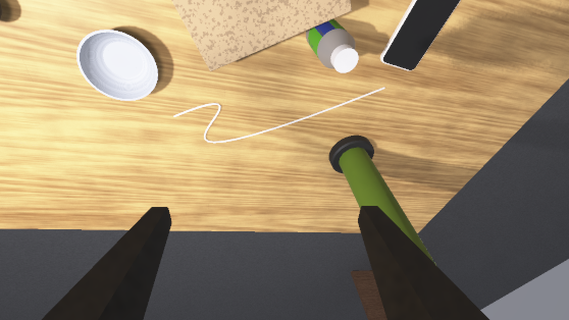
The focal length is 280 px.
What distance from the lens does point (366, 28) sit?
0.429 m

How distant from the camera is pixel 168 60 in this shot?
1.316 ft

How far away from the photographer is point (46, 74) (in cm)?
38.0

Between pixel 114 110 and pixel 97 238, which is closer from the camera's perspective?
pixel 114 110

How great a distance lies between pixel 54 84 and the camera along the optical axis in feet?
1.279

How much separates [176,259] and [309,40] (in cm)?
209.9

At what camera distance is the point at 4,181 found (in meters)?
0.479

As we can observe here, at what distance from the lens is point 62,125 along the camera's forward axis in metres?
0.433

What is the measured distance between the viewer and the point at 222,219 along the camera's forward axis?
0.665 metres

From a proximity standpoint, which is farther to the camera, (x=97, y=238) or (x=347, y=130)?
(x=97, y=238)

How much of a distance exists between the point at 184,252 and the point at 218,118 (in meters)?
1.842

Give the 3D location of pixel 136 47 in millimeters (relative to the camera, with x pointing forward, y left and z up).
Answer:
(375, 202, 153)

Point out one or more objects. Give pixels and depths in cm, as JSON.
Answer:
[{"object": "bowl", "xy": [117, 64], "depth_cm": 38.7}, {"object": "bottle", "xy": [332, 46], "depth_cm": 34.7}, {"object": "phone", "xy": [422, 22], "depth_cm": 43.2}]

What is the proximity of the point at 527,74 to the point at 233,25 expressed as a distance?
0.554m

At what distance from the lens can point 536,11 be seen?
467 millimetres

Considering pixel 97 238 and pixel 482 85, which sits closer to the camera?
pixel 482 85

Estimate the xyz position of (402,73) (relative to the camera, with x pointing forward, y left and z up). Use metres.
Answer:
(0.494, -0.200, 0.146)

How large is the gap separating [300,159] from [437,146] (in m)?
0.308
